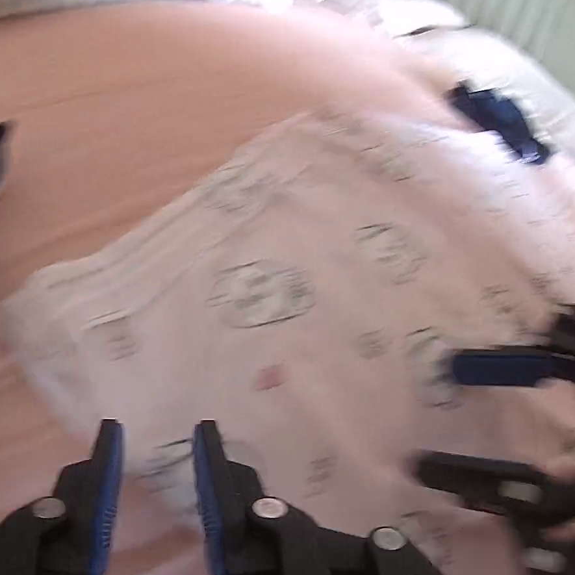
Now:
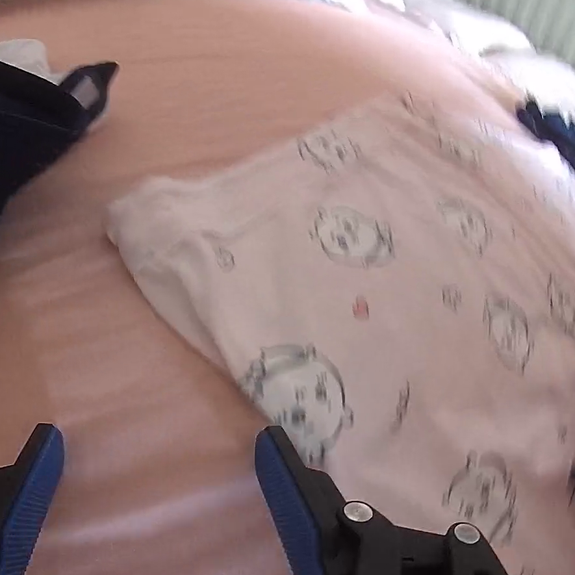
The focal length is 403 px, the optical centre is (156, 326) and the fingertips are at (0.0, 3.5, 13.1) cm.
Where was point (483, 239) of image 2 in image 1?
[408, 263]
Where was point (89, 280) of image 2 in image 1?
out of view
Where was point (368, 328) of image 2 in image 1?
[278, 397]
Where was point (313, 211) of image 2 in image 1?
[221, 268]
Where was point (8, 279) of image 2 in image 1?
out of view
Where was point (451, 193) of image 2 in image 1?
[374, 214]
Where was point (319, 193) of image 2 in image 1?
[227, 244]
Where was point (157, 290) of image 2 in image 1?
[59, 391]
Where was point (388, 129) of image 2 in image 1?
[304, 151]
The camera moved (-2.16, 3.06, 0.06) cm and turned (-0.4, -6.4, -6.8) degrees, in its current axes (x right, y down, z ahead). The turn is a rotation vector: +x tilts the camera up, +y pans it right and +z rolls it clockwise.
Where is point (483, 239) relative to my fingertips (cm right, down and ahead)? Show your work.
Same point in image 1: (408, 263)
Lens distortion: too large to triangulate
Depth ≈ 15.8 cm
Right of the camera ≈ 17.4 cm
Down from the camera ≈ -4.7 cm
From the fingertips = (right, down, depth) - fingertips = (17.4, -4.7, 15.8) - (0.0, 3.5, 13.1) = (17.4, -8.2, 2.7) cm
Would closing now pinch that exact spot? no
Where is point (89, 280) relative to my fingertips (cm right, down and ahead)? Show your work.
Same point in image 1: out of view, so can't triangulate
Depth ≈ 14.6 cm
Right of the camera = (x - centre x) · depth / focal length = (89 - 156) · 14.6 / 403 = -2.4 cm
Down from the camera = (y - centre y) · depth / focal length = (280 - 326) · 14.6 / 403 = -1.7 cm
From the fingertips = (right, down, depth) - fingertips = (-2.4, -1.7, 14.6) - (0.0, 3.5, 13.1) = (-2.4, -5.2, 1.5) cm
Would closing now pinch that exact spot? no
